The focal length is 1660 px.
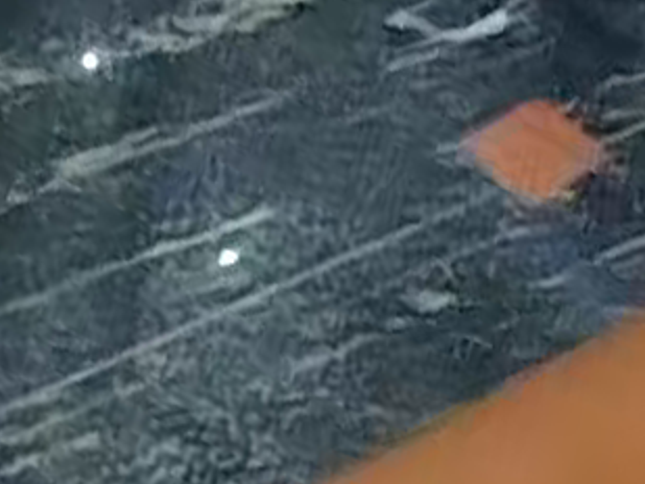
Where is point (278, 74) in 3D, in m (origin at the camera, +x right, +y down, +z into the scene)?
(-0.025, -0.101, 1.025)

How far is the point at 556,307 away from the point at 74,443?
25.8cm

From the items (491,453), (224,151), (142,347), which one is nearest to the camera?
(491,453)

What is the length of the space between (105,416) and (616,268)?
0.279 meters

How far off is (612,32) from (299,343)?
11.35 inches

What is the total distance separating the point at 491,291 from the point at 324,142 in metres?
0.160

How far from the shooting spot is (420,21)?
104.3 centimetres

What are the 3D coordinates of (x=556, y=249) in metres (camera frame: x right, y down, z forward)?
(0.127, 0.004, 0.903)

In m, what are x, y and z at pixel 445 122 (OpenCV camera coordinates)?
(0.073, -0.071, 0.983)

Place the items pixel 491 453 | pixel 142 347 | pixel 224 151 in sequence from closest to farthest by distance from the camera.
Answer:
pixel 491 453 → pixel 142 347 → pixel 224 151

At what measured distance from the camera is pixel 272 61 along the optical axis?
103.3 cm

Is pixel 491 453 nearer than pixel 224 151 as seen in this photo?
Yes

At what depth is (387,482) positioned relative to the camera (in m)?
0.381

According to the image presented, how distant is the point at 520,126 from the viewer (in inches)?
37.32

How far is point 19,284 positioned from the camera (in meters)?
0.936

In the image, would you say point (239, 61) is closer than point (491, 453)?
No

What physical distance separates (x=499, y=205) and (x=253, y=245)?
0.138 meters

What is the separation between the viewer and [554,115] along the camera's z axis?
0.958 meters

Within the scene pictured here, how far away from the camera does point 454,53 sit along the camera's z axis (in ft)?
3.350

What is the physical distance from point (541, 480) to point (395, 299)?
1.736 feet

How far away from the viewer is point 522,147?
940 mm

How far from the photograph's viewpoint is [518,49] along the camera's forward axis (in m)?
1.009
